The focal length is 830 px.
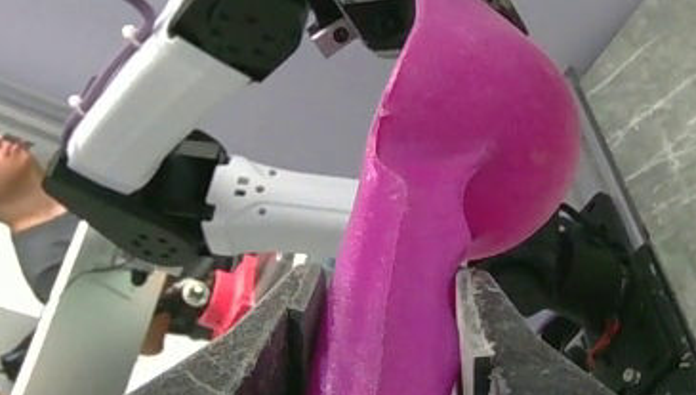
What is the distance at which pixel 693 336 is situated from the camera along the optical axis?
57.0cm

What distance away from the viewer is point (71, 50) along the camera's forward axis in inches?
33.36

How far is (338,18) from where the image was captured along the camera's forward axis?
12.10 inches

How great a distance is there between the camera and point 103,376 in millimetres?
1124

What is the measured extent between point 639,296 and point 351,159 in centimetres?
39.1

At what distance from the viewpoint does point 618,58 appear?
795 millimetres

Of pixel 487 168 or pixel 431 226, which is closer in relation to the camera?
pixel 431 226

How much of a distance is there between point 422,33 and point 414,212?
5.2 cm

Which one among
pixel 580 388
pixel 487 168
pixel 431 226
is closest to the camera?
pixel 580 388

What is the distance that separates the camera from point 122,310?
115.1 centimetres

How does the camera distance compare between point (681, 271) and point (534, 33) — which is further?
point (534, 33)

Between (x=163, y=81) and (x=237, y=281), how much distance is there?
1.193 m

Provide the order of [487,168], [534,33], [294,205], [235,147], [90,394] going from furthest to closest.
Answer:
[90,394], [235,147], [534,33], [294,205], [487,168]

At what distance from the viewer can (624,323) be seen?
24.52 inches

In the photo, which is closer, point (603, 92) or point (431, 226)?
point (431, 226)

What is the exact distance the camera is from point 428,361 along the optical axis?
0.379 ft

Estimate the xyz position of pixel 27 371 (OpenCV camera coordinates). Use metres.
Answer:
(-0.375, 0.205, 1.020)

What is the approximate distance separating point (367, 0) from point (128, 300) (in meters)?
0.950

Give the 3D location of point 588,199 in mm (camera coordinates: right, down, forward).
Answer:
(223, 2, 747)

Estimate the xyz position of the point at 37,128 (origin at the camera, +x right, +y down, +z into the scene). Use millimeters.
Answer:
(-313, -70, 873)

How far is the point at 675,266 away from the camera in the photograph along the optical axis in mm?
609

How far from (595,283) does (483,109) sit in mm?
481

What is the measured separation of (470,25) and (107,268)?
100.1 cm
